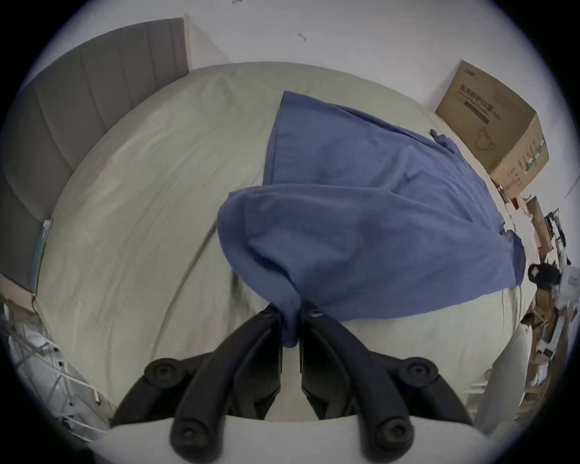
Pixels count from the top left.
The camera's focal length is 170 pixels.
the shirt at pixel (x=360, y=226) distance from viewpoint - 15.2 cm
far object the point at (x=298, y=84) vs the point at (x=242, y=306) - the point at (x=298, y=84)
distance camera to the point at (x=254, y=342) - 6.6 cm
